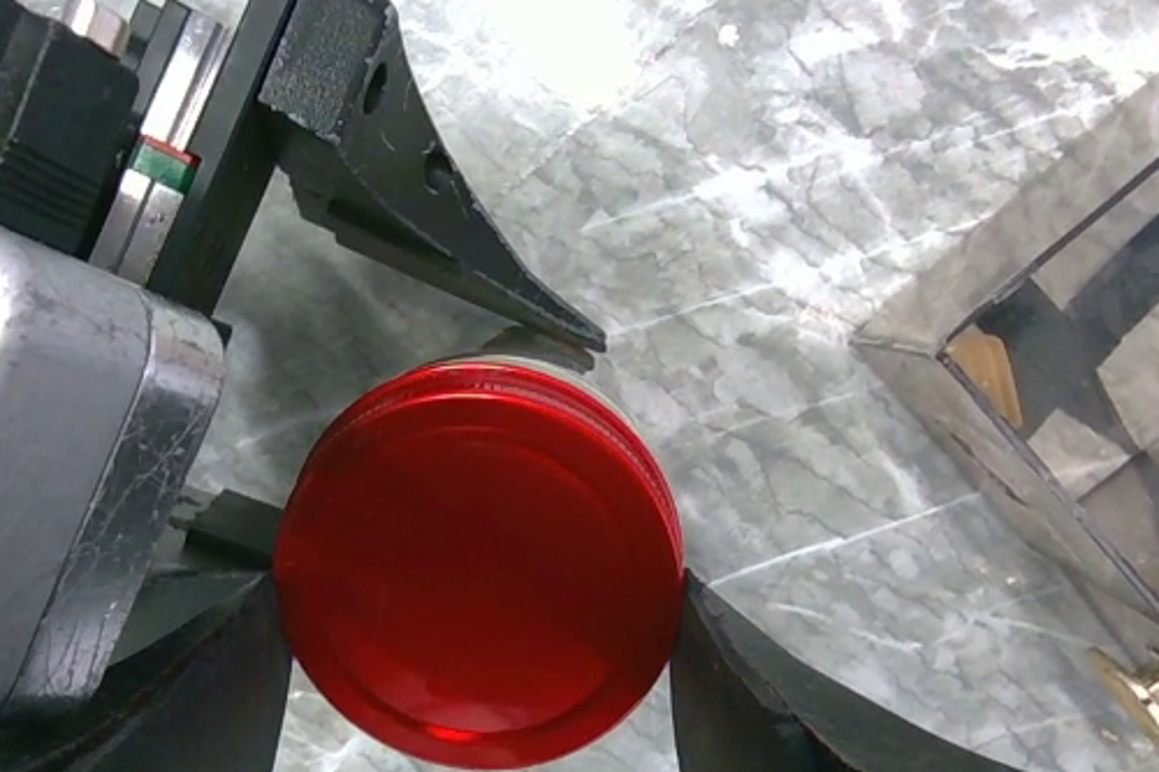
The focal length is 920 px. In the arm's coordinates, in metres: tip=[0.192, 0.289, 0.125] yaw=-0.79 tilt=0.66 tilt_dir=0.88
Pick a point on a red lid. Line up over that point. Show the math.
Red lid: at (478, 550)
Spot straight below the gripper: (475, 600)
Offset right in the image ≈ 0.002 m
Offset up in the image ≈ 0.012 m
Image right, in the arm's axes = (cos(yaw), sin(yaw)) = (cos(-0.79), sin(-0.79)) = (0.704, -0.710)
Image up, in the arm's axes = (-sin(yaw), cos(yaw)) = (0.710, 0.704)
Move = offset right × image right + offset up × image up = 0.002 × (0.704, -0.710) + 0.012 × (0.710, 0.704) = (0.010, 0.007) m
New position = tip + move = (0.192, 0.289) + (0.010, 0.007) = (0.202, 0.296) m
Distance to move = √(0.010² + 0.007²) = 0.012 m
Lined up before the move (within 0.02 m)? 0.012 < 0.02, so yes
